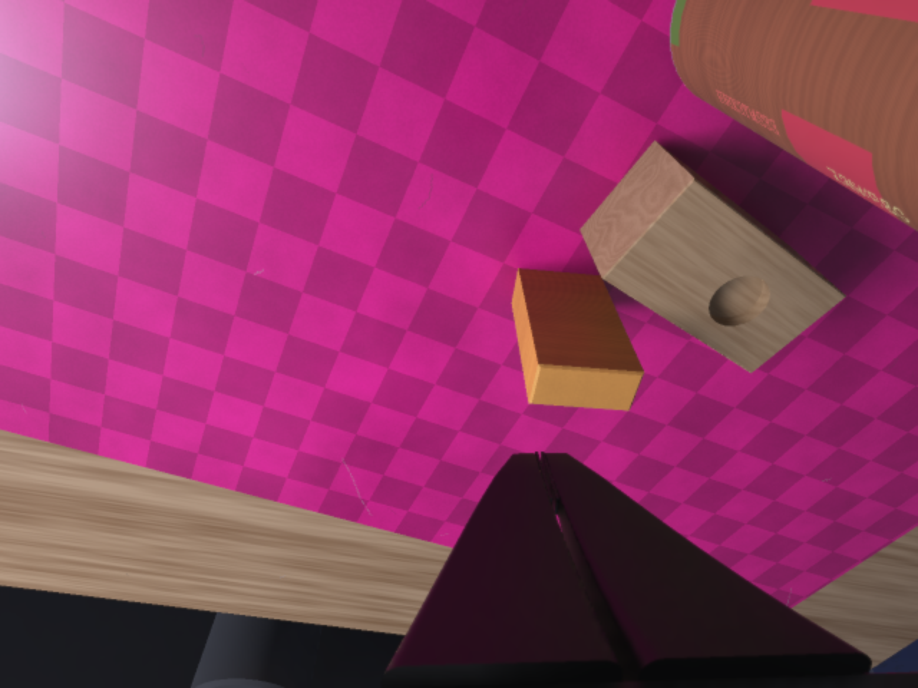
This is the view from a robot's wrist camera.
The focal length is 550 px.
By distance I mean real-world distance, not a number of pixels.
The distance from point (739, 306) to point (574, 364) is 0.07 m.
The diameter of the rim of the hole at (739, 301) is 0.02 m.
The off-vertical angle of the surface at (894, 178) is 0 degrees.
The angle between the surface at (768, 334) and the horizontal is 0 degrees.
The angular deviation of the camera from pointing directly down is 36 degrees.
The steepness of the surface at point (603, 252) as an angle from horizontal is 90 degrees.
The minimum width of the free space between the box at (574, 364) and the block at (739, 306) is 0.01 m.
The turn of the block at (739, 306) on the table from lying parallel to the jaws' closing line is 32 degrees.
